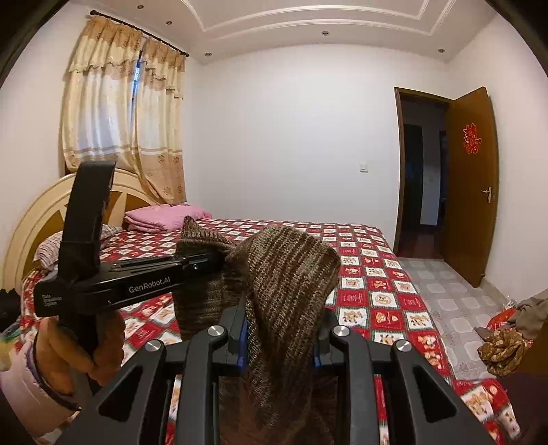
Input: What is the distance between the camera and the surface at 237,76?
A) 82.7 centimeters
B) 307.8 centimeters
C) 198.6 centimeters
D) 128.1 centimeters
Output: C)
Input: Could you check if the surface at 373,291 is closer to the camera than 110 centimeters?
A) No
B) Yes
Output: B)
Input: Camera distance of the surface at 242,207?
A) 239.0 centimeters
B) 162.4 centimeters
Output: A)
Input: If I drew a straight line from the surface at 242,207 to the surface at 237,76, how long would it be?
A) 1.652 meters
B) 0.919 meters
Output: A)
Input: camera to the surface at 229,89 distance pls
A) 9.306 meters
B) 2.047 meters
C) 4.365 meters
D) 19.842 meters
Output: B)
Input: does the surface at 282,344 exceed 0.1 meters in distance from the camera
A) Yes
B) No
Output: B)
